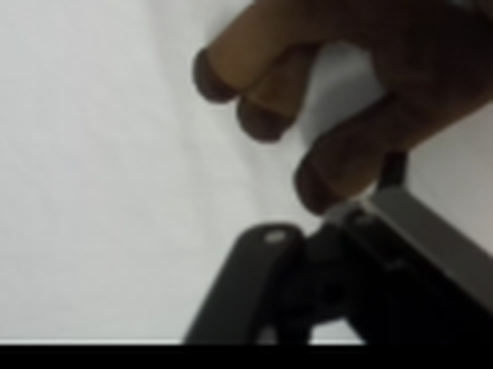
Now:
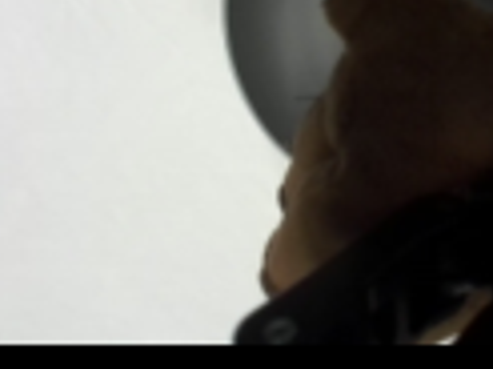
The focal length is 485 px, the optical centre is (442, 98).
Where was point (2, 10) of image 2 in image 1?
out of view
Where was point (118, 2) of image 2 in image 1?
out of view
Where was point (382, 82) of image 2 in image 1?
moved
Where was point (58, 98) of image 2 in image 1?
out of view
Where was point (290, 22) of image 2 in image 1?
out of view
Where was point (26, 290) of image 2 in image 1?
out of view
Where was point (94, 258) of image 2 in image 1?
out of view
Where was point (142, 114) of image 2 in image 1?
out of view
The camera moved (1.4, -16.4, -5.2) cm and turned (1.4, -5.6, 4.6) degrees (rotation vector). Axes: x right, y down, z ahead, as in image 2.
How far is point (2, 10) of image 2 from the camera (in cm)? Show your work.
In image 1: out of view, so can't triangulate
Depth ≈ 27.2 cm
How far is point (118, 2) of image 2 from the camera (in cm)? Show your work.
In image 1: out of view, so can't triangulate
Depth ≈ 27.2 cm
